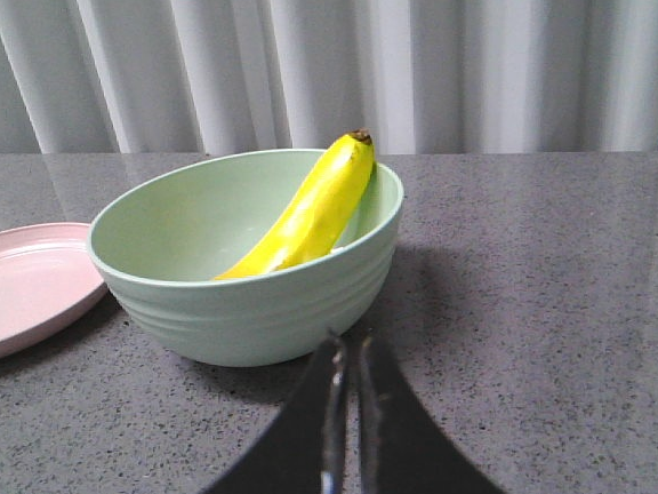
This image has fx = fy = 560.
How far into the scene is the point at (38, 360), counting from the camera? Reply in plain English. Answer: Its depth is about 0.399 m.
So how far away from us is the point at (550, 396) in this picture? Reply in plain English. Answer: Depth: 0.313 m.
Please verify whether the lens is less than 0.27 m from the point at (112, 341). True or false? Answer: False.
Guess how far the point at (104, 9) is from the lens. Reply in plain English. Answer: 0.722 m or so.
